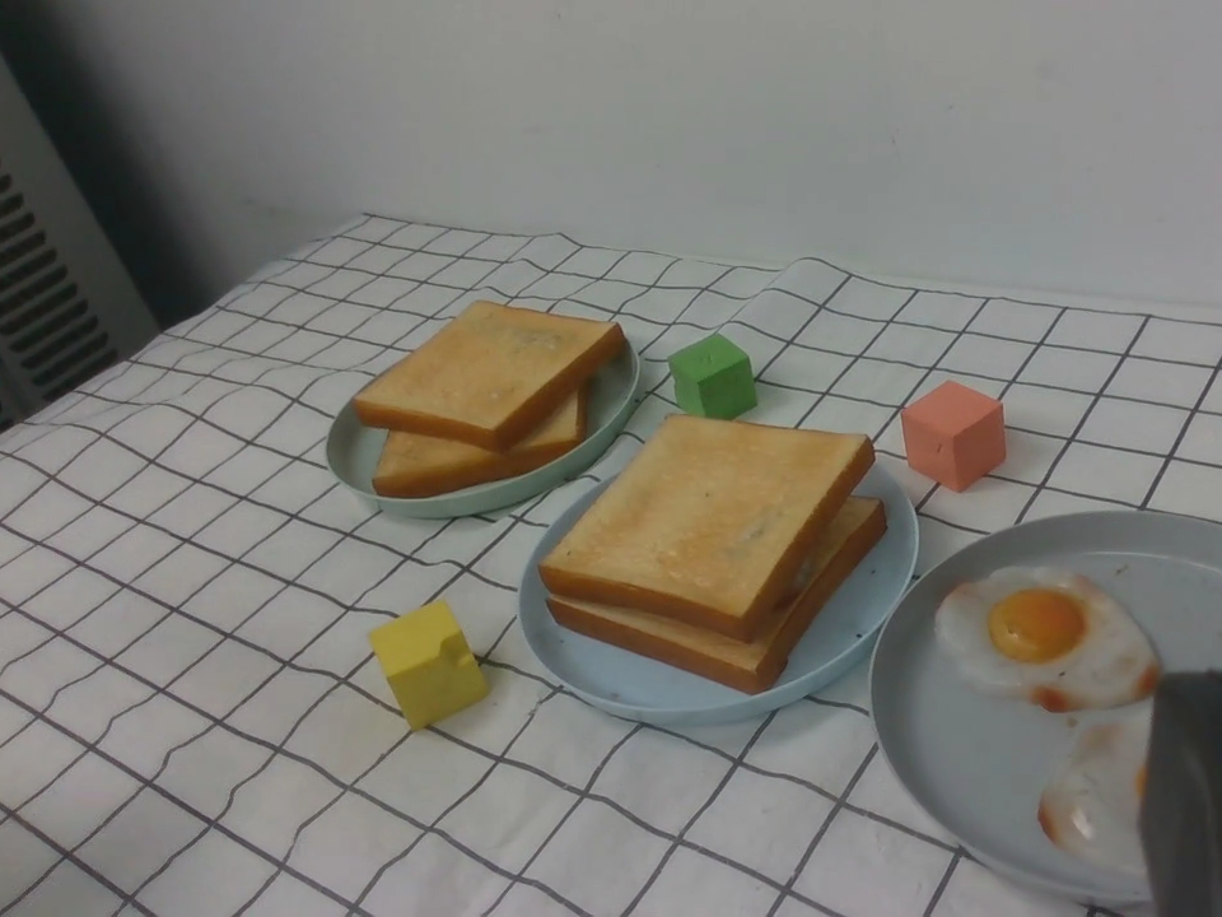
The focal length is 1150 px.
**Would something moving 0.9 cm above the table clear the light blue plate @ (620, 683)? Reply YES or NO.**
NO

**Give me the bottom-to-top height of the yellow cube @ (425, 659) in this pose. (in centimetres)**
It stands 3.6 cm high.

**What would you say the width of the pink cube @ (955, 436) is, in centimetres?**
I'd put it at 5.5 cm.

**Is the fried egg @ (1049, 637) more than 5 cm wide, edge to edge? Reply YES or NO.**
YES

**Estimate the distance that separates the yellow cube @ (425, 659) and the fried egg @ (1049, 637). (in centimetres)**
Roughly 26.2 cm in a straight line.

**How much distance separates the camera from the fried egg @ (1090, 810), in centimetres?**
Estimated at 40.3 cm.

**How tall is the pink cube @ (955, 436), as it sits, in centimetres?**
It stands 3.4 cm high.

